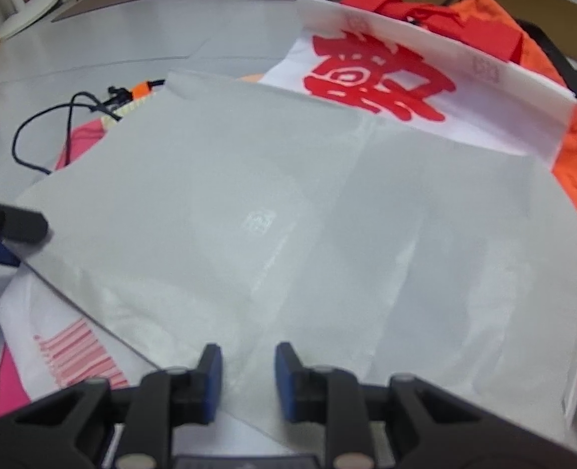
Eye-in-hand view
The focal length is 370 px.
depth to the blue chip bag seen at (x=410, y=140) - Blue chip bag not visible
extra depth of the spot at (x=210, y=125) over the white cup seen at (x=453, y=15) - Not in the image
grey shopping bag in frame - Yes
